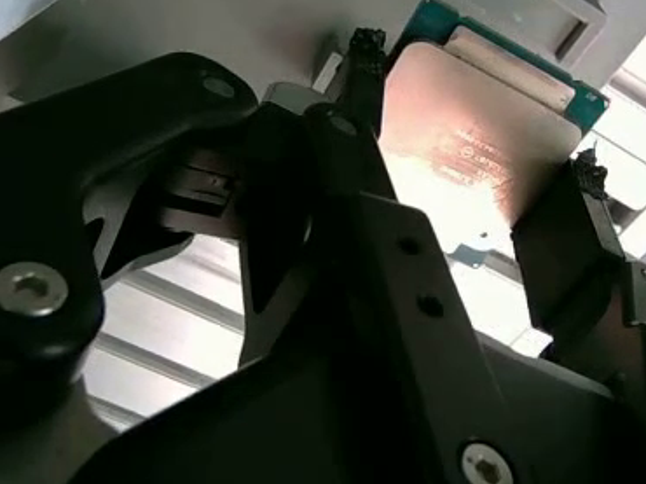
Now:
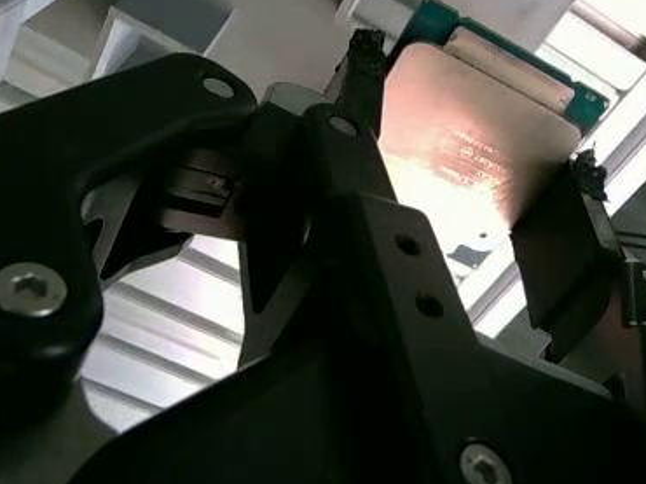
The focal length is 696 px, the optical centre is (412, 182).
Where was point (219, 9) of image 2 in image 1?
hidden
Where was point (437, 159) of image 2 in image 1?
moved
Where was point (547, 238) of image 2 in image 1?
on the gripper
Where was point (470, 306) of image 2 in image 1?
hidden
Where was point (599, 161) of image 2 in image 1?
[638, 257]
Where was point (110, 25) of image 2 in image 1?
hidden
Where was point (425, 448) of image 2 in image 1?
on the gripper
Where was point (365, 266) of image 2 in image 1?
on the gripper
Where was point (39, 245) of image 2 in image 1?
on the gripper
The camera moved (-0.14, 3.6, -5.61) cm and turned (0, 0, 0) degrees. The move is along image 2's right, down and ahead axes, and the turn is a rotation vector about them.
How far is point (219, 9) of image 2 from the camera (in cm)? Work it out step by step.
In image 1: hidden, so can't triangulate
Depth ~ 26.4 cm
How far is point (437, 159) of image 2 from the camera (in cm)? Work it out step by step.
In image 1: it moved, so can't triangulate
Depth ~ 14.5 cm
